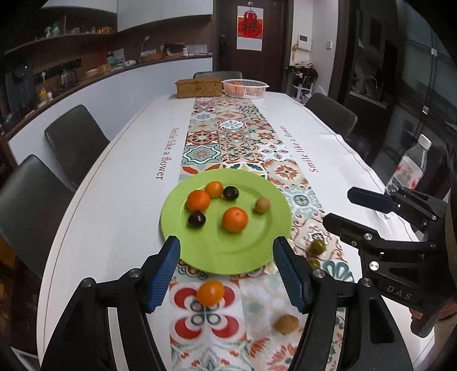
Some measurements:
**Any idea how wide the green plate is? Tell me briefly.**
Approximately 8.5 in.

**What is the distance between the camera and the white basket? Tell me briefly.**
Somewhere near 33.3 in.

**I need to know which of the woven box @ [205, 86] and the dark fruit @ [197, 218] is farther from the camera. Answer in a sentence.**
The woven box, it's more distant.

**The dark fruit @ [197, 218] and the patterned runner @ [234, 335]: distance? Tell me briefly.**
Around 7.2 in.

